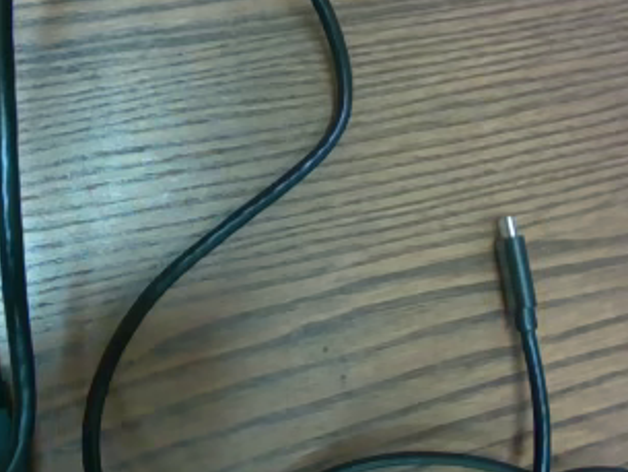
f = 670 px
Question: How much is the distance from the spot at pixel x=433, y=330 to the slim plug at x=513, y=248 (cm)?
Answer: 3.5

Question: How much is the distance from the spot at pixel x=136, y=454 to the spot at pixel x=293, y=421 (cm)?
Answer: 4.8

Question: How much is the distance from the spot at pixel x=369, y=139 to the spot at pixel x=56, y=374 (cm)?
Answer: 11.9

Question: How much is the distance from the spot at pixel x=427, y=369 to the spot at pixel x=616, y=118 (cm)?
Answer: 10.5

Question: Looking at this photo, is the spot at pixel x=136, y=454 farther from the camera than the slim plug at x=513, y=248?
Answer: No

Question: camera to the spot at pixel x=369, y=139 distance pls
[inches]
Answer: 8.5

